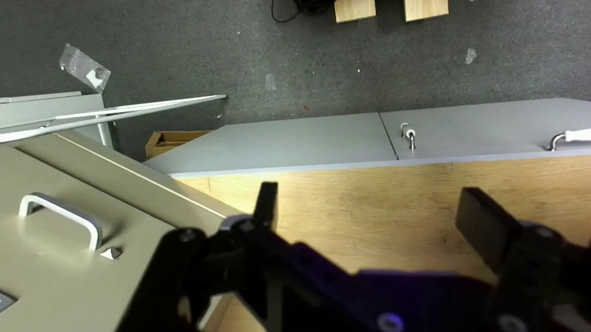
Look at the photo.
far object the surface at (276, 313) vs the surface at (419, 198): the surface at (419, 198)
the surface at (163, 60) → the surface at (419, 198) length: 113.0 centimetres
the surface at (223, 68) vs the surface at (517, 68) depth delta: 17.4 centimetres
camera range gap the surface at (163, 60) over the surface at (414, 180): 81.7 centimetres
